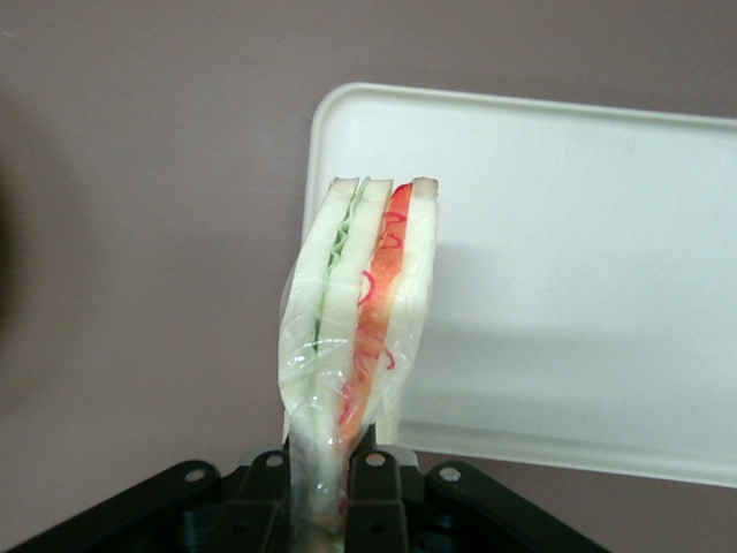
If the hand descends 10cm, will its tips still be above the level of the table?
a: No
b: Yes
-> b
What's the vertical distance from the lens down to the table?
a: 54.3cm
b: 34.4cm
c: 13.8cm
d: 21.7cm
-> b
